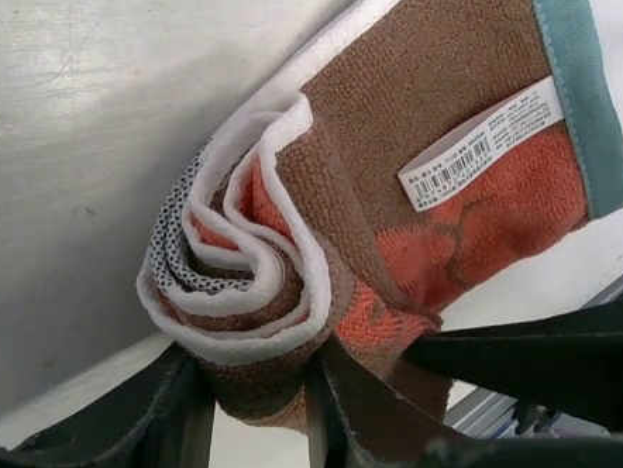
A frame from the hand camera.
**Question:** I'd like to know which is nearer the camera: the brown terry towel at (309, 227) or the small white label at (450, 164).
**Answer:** The brown terry towel

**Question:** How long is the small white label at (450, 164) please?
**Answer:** 5.5 cm

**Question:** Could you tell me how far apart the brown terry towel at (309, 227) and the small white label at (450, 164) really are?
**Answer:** 6.1 cm

